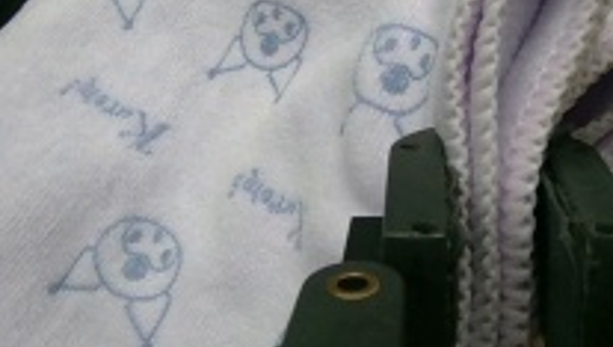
(1) Point (63, 51) or point (309, 330), farther from camera? Answer in a sentence.
Solution: Point (63, 51) is more distant.
(2) How far from the camera would you say point (581, 19) is (inches)? Tell me briefly.
Solution: Maybe 3.3 inches.
(3) distance camera point (155, 4)
Give it in inches. Tell me briefly.
Solution: Around 6.8 inches.
(4) How much extra depth does point (229, 167) have over point (339, 298) (inches)? Answer in a sentence.
Solution: I'd say 2.7 inches.
(5) What's the distance between point (309, 330) and point (155, 4) (inches)? Answer in a sentence.
Solution: I get 5.0 inches.
(6) At what distance from the camera does point (57, 111) appear (inches)? Answer in a sentence.
Solution: It's 6.1 inches away.
